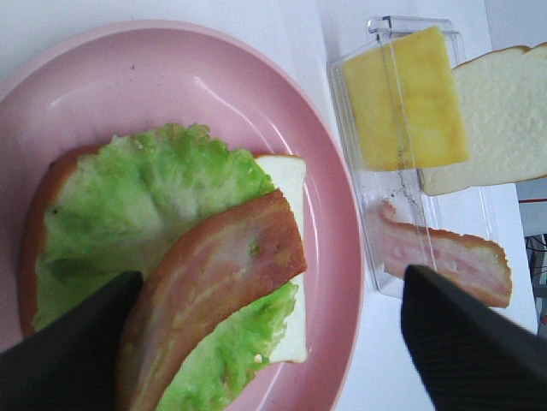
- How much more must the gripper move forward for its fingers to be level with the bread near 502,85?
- 227 mm
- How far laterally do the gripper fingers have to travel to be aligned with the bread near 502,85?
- right: 179 mm
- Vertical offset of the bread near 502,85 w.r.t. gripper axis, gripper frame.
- up: 30 mm
